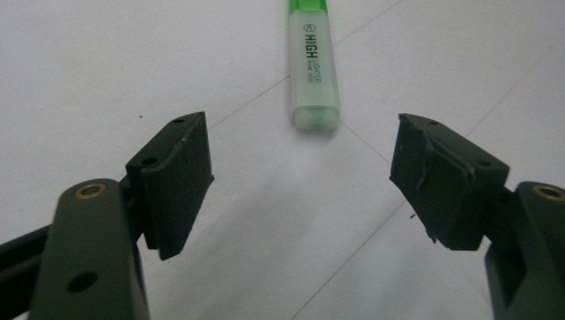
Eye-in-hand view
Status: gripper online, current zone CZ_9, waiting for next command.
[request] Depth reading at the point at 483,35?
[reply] ~18.8 cm
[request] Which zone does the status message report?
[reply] CZ_9
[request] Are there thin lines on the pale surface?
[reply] Yes, there are.
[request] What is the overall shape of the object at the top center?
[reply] Long and narrow, with a rounded end.
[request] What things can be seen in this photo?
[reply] A green-capped highlighter and two dark gripper fingers over a pale surface with thin lines.
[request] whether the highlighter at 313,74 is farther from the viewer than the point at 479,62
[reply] nope
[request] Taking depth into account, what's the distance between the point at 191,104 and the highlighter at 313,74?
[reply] ~6.9 cm
